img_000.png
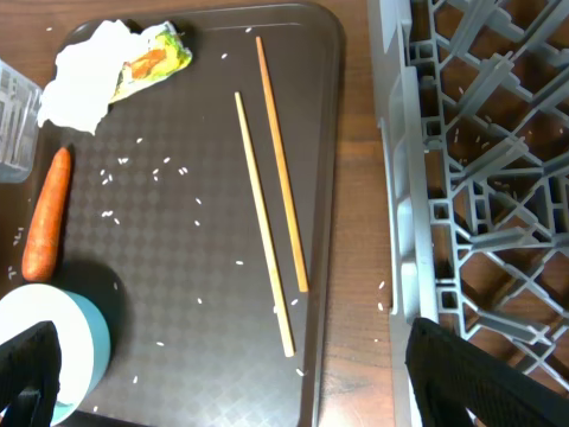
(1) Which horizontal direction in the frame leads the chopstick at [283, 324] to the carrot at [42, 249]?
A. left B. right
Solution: A. left
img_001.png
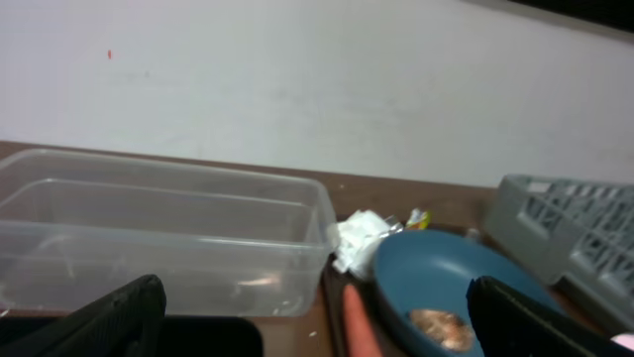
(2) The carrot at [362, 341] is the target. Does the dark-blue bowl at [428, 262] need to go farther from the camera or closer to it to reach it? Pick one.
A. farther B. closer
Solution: B. closer
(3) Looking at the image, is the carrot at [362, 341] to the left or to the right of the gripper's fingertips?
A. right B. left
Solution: A. right
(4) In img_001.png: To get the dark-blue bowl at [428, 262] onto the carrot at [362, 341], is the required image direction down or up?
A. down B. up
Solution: A. down
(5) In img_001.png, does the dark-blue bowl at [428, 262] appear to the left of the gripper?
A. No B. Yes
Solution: A. No
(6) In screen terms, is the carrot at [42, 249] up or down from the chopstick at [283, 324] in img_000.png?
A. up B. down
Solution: A. up
